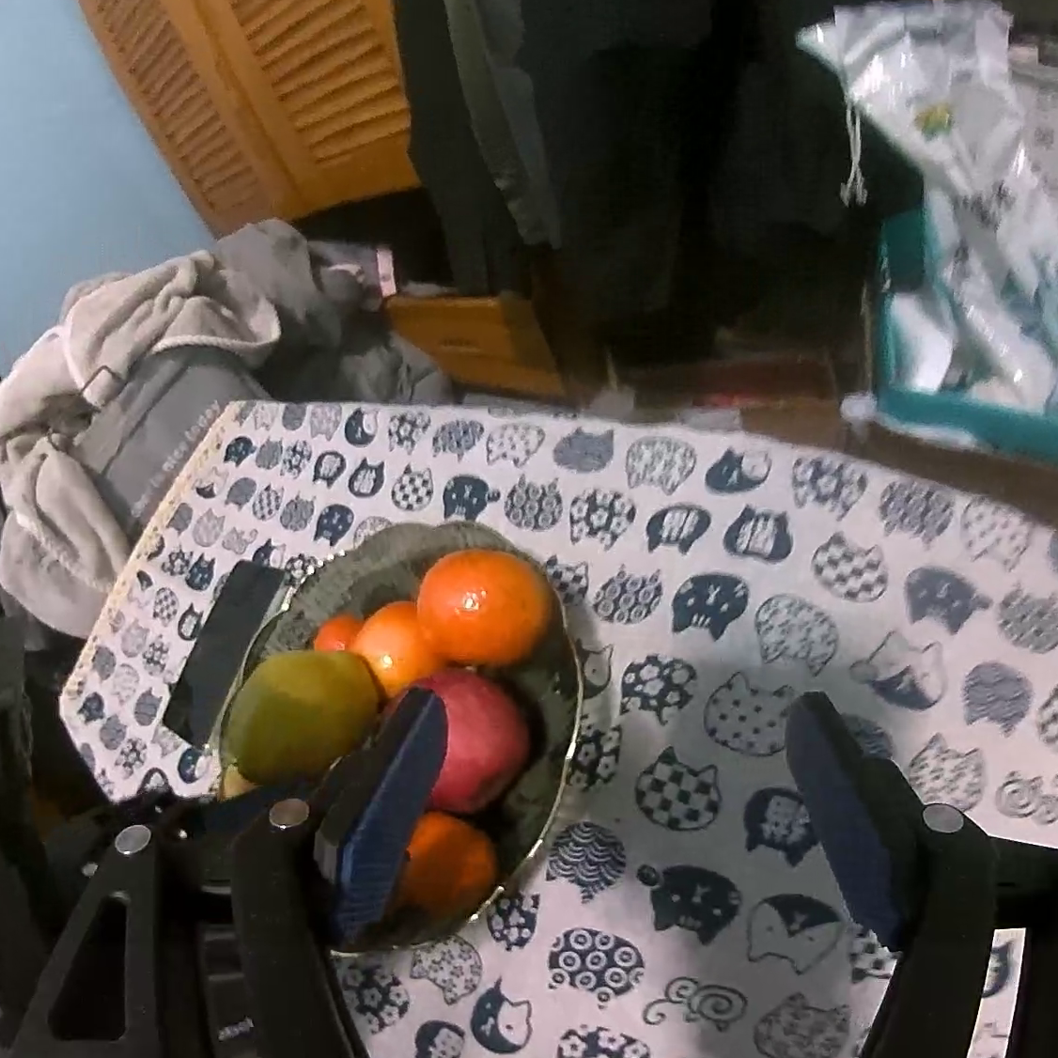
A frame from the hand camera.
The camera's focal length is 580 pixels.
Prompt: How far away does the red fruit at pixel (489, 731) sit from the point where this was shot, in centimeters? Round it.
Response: approx. 24 cm

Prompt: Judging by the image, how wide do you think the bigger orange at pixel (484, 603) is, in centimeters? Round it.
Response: approx. 6 cm

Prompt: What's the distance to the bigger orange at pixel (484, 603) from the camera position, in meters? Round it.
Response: approx. 0.25 m

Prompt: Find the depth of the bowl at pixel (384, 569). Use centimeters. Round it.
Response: approx. 38 cm

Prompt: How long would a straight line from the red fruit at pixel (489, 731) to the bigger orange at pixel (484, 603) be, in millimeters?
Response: approx. 57 mm

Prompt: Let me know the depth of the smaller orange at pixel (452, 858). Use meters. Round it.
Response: approx. 0.21 m

